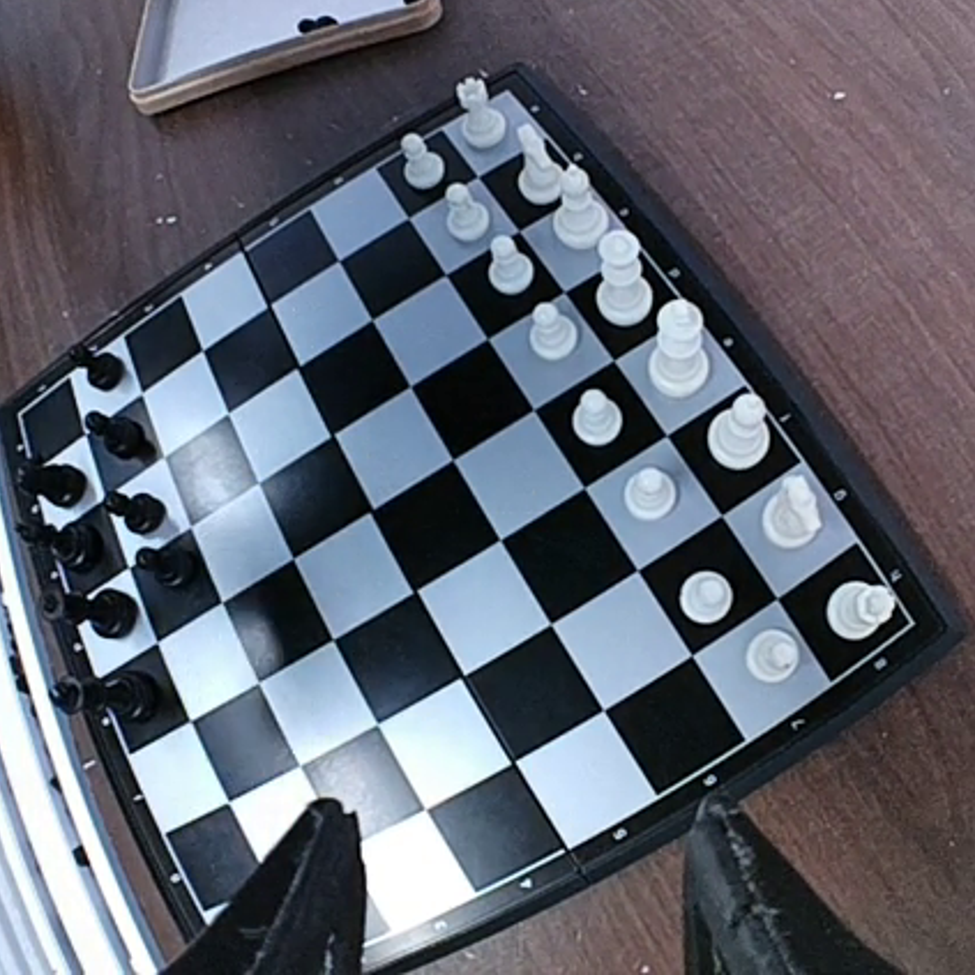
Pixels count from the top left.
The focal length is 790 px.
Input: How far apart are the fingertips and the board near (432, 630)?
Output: The fingertips are 15.3 cm from the board near (432, 630).
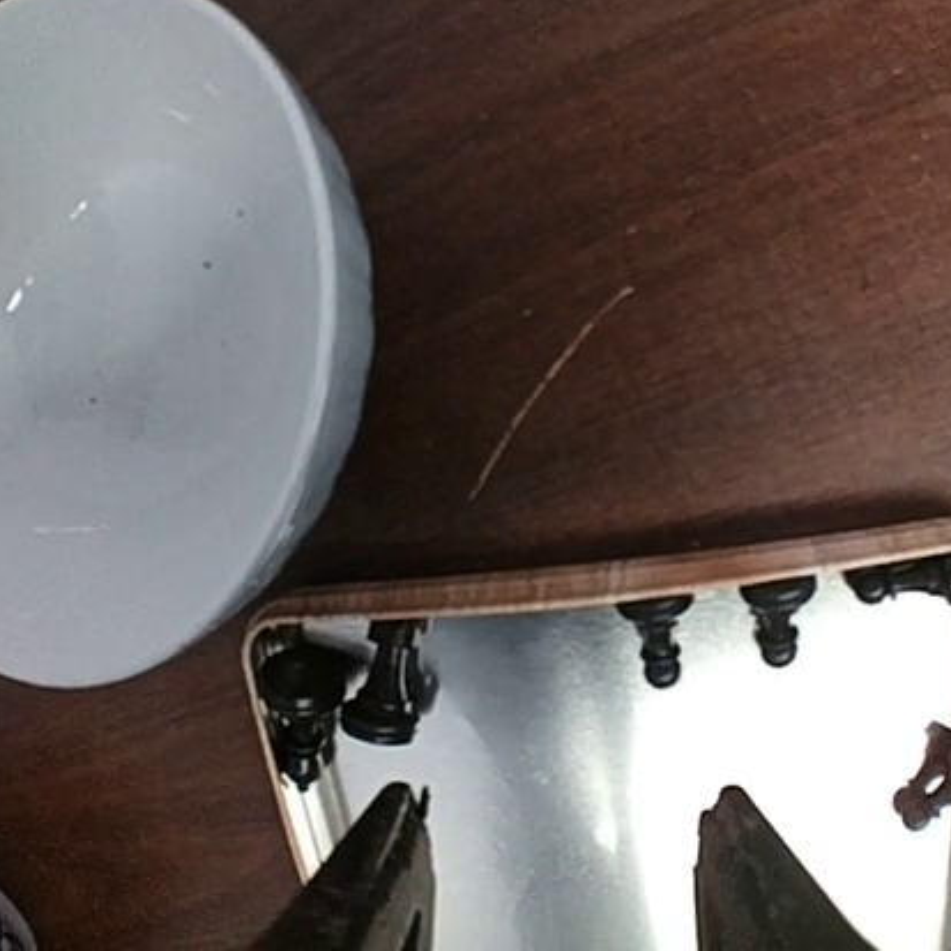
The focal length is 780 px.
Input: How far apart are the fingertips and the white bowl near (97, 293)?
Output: The fingertips are 14.6 cm from the white bowl near (97, 293).
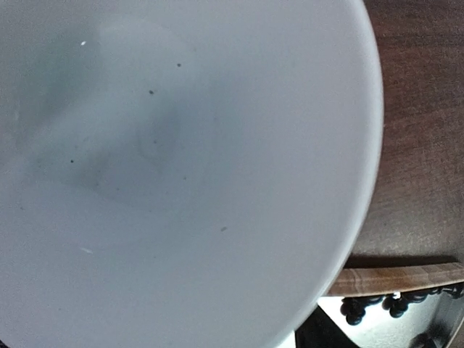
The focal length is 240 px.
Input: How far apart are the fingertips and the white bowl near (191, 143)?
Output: The fingertips are 6.9 cm from the white bowl near (191, 143).
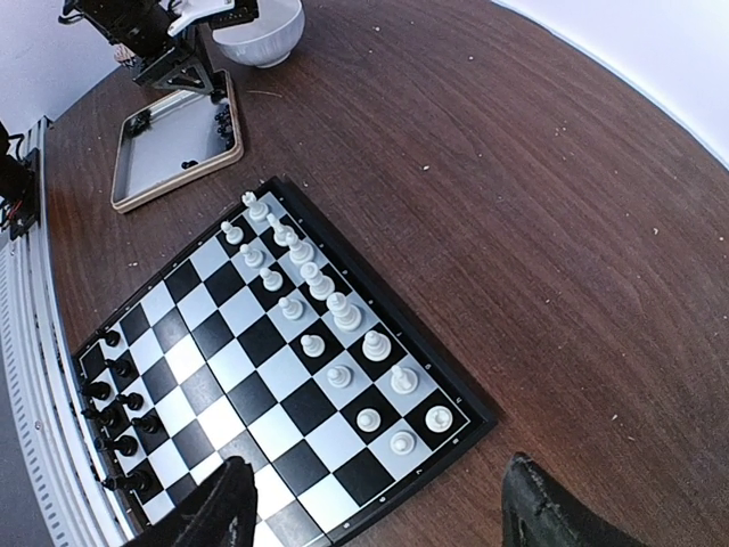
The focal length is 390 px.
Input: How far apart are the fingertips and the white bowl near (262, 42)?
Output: The fingertips are 44.6 cm from the white bowl near (262, 42).
